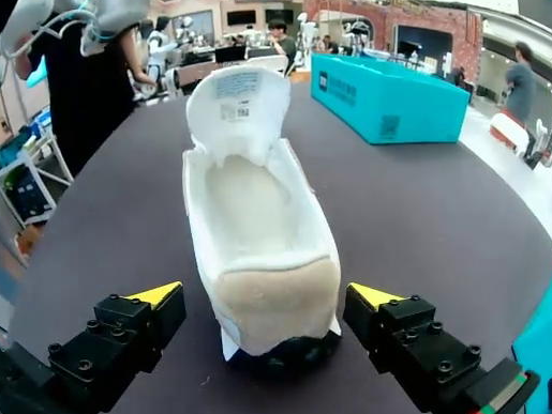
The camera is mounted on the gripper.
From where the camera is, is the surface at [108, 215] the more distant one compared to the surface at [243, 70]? yes
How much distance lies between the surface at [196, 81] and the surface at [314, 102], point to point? ~1929 mm
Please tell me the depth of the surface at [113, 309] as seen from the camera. ~60 mm
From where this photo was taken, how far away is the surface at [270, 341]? ~94 mm
